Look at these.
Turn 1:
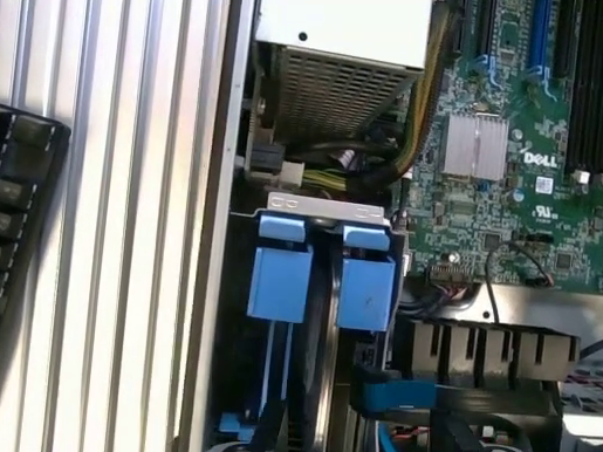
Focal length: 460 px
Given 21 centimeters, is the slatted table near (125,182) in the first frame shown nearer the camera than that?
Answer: nope
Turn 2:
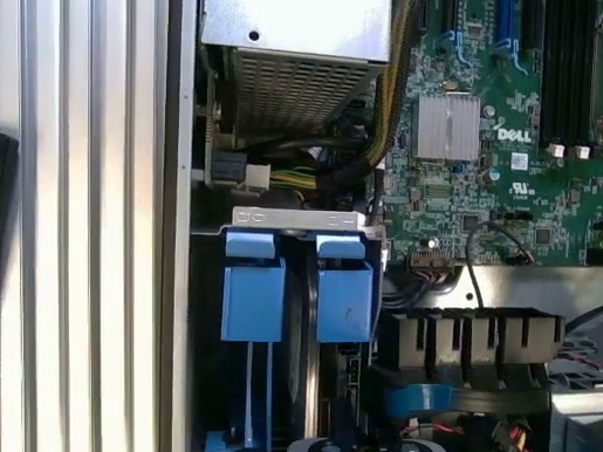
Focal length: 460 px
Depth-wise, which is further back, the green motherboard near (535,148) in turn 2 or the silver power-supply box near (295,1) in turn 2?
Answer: the green motherboard
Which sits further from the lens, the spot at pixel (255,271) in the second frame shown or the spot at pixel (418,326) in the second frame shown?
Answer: the spot at pixel (418,326) in the second frame shown
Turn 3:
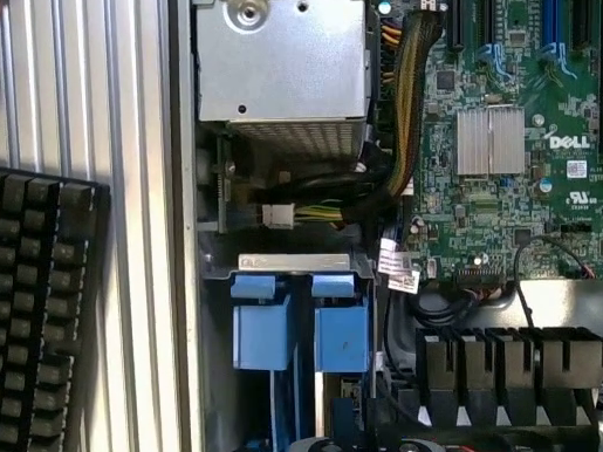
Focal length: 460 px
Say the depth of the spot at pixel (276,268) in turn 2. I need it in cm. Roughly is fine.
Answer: approximately 16 centimeters
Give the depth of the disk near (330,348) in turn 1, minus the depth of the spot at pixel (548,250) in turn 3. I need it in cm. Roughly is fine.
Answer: -12 centimeters
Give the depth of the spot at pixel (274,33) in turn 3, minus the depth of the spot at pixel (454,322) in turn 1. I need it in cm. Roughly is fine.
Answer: -9 centimeters
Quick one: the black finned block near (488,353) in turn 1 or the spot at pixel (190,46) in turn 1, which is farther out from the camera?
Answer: the spot at pixel (190,46) in turn 1
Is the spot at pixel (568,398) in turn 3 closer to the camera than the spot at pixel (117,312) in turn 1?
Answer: yep
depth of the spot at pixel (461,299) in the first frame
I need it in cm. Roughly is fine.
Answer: approximately 33 centimeters
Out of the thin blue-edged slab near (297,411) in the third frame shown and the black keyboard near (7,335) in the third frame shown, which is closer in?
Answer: the thin blue-edged slab
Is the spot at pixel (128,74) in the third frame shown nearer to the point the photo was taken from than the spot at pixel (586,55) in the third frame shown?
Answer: nope
